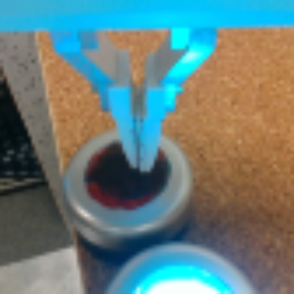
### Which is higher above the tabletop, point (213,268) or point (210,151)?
Point (213,268).

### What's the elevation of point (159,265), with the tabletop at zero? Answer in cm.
4.1 centimeters.

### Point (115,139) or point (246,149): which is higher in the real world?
Point (115,139).

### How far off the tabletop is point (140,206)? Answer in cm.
3.9 centimeters.

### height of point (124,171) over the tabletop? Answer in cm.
4.3 centimeters.

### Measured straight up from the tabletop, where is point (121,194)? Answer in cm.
4.1 centimeters.

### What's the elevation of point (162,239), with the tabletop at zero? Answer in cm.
2.4 centimeters.

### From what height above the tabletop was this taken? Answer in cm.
19.1 centimeters.

